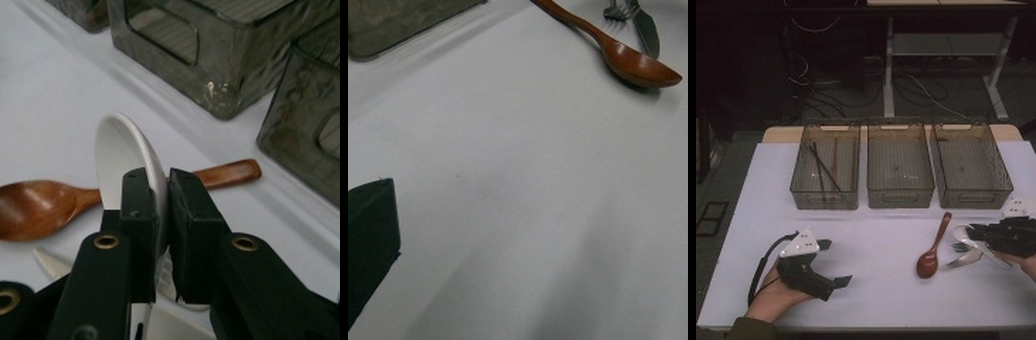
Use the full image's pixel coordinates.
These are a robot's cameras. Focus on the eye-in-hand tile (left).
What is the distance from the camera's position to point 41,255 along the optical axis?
171 mm

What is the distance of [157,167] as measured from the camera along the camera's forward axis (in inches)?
3.92

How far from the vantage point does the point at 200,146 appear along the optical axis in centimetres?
22.3

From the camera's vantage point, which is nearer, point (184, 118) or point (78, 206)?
point (78, 206)

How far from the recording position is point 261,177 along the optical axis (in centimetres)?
21.0

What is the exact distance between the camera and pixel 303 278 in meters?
0.174

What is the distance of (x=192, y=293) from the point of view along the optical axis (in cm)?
7.6

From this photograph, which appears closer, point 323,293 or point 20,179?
point 323,293

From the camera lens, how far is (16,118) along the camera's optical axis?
0.241m

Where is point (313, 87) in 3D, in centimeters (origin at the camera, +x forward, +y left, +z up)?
(16.4, -7.1, 4.1)

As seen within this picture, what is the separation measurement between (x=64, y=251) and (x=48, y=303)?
0.409ft

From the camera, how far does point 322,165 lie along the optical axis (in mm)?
188

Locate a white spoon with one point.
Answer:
(128, 152)

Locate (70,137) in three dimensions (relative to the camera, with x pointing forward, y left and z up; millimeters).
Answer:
(228, 76, 24)

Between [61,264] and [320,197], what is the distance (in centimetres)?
16.1

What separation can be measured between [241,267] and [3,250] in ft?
0.532

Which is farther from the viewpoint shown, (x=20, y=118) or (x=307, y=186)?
(x=20, y=118)

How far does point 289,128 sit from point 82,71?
0.185 meters
